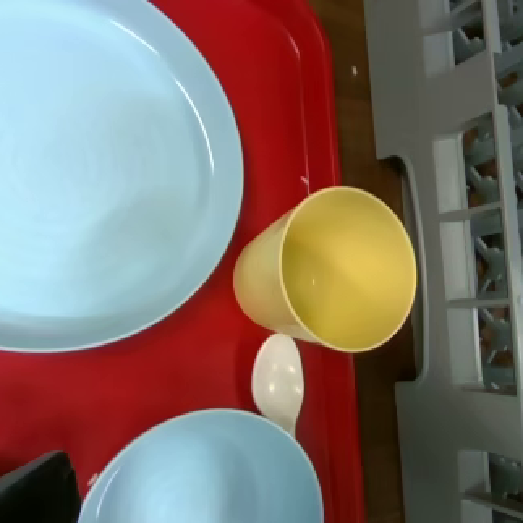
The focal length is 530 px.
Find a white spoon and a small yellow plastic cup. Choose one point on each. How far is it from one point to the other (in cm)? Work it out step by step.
White spoon: pixel (276, 376), depth ~ 29.9 cm
Small yellow plastic cup: pixel (327, 266), depth ~ 30.4 cm
Difference in the image plane ~ 6.9 cm
Depth difference = 30.4 - 29.9 = 0.5 cm
Total distance = sqrt(difference in the image plane**2 + depth difference**2) = sqrt(6.9**2 + 0.5**2) = 6.9 cm
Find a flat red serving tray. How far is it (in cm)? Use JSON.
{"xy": [287, 81], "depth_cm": 32.3}
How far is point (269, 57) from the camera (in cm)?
31.9
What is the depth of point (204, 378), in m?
0.29
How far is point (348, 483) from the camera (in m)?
0.32
